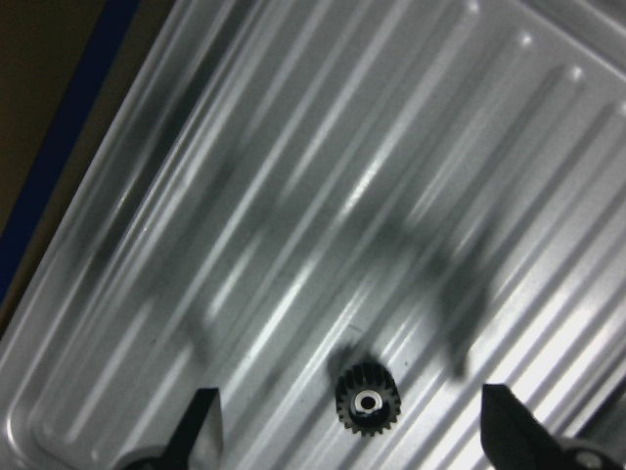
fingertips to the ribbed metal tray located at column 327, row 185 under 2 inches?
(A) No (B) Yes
A

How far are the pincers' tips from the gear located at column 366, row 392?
14 millimetres

